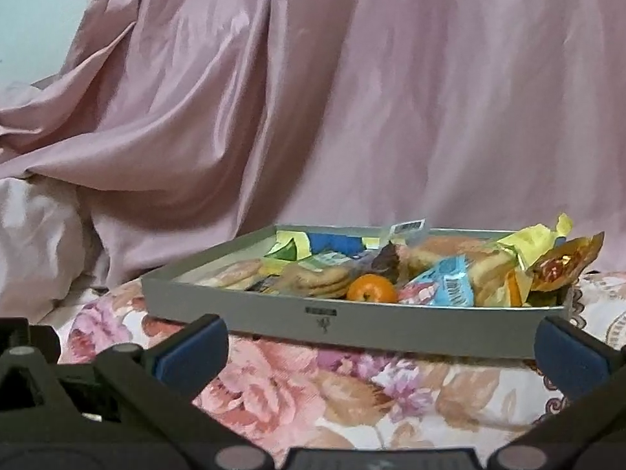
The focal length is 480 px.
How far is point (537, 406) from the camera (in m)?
0.284
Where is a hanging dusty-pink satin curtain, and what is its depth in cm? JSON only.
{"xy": [440, 12], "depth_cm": 59.0}
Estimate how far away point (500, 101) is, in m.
0.573
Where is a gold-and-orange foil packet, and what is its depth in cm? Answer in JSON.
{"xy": [562, 263], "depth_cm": 34.5}
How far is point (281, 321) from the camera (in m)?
0.333
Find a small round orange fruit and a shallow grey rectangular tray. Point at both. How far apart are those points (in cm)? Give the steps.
Small round orange fruit: pixel (372, 289), depth ~ 31.9 cm
Shallow grey rectangular tray: pixel (260, 305), depth ~ 33.5 cm
Gap in the image plane ~ 8.3 cm
Depth gap = 33.5 - 31.9 = 1.6 cm
Straight-line distance = sqrt(gap in the image plane**2 + depth gap**2) = sqrt(8.3**2 + 1.6**2) = 8.5 cm
